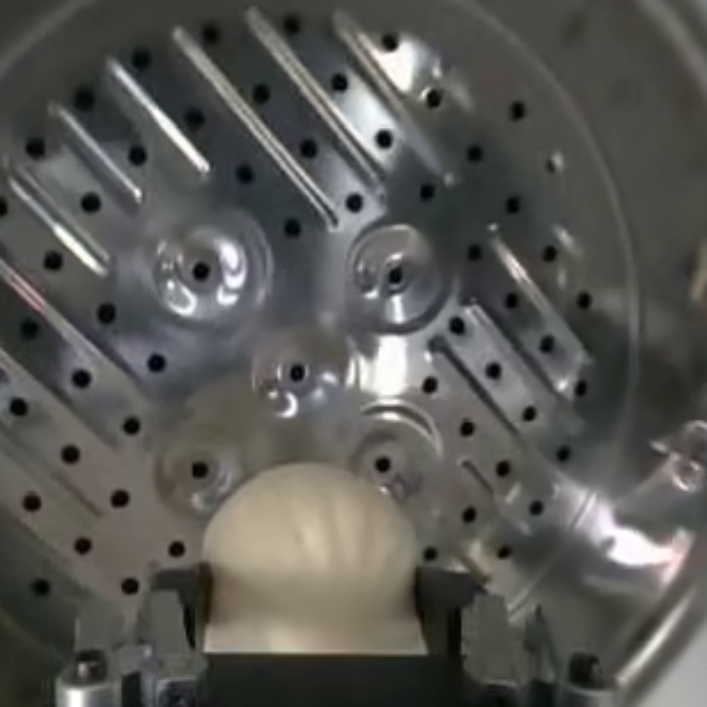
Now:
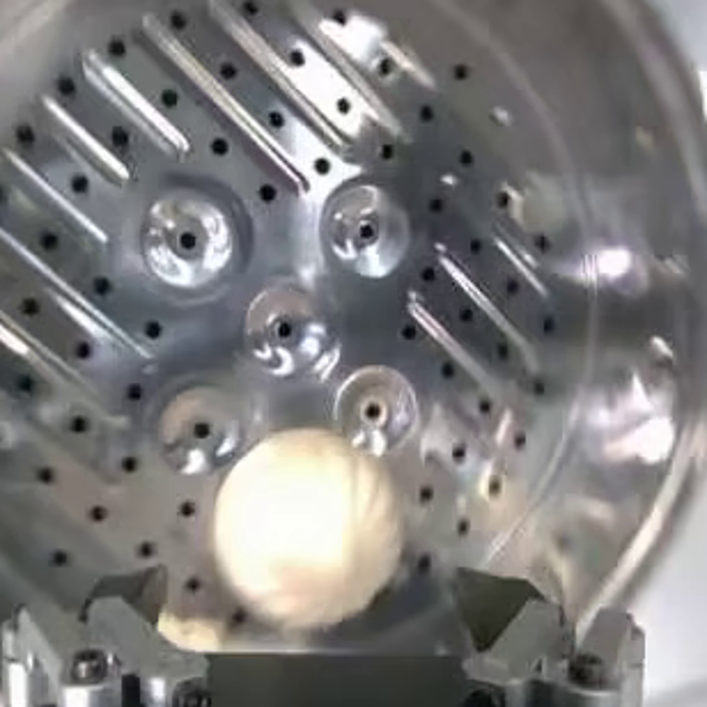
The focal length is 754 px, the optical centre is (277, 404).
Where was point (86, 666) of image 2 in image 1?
on the gripper
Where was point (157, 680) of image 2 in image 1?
moved
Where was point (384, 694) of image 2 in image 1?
on the gripper
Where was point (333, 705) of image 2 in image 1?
on the gripper
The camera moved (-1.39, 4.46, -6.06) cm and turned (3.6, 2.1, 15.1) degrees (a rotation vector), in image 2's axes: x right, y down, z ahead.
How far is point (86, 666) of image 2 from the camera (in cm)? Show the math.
Same point in image 1: it moves with the camera, so can't triangulate
Depth by eye: about 14.7 cm
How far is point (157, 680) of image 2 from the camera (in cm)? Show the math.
Same point in image 1: it moved, so can't triangulate
Depth by eye: about 14.7 cm
